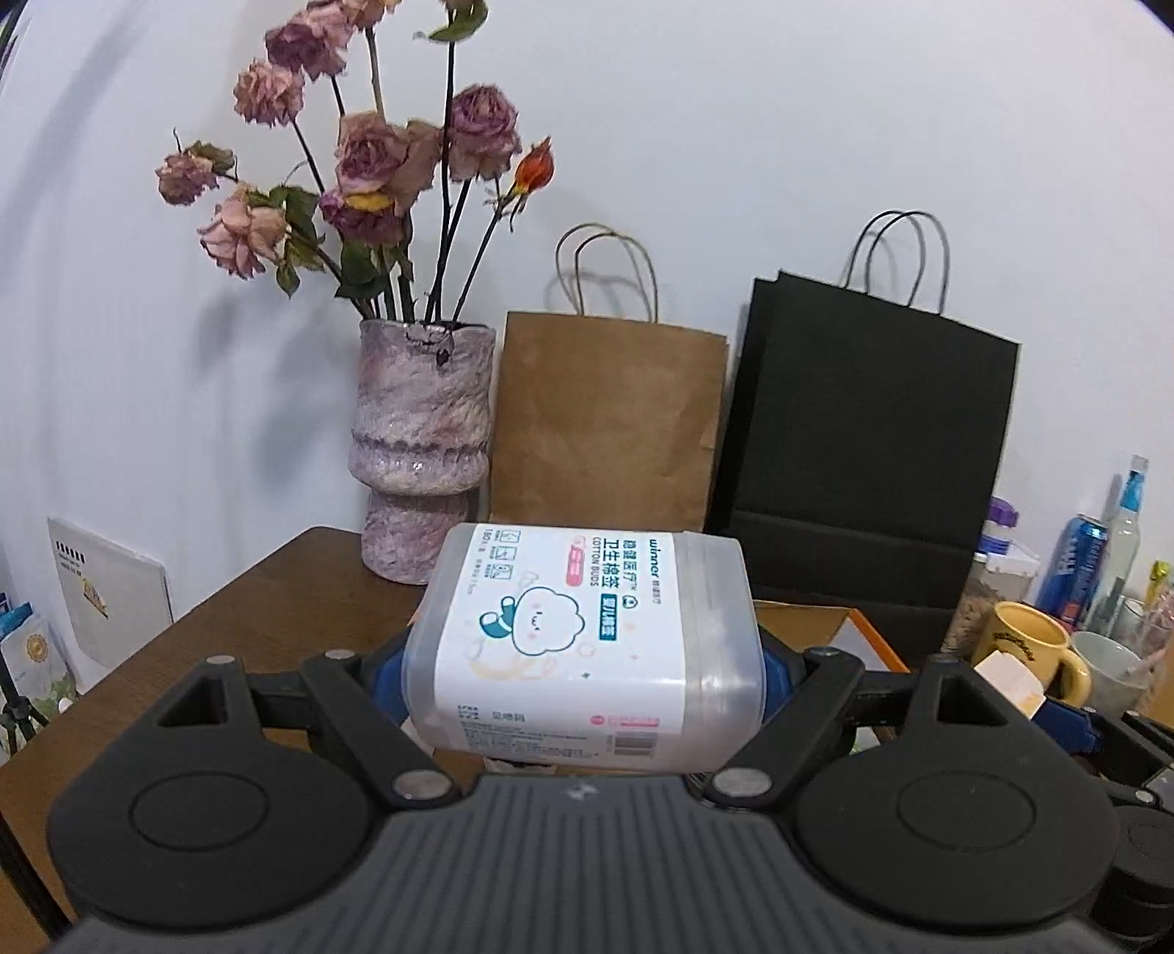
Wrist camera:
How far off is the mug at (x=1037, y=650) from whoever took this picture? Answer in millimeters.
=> 357 mm.
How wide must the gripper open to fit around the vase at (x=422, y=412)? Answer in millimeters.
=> 128 mm.
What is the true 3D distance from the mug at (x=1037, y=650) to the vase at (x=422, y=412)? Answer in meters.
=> 0.594 m.
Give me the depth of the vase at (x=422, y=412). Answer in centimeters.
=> 43.9 cm.
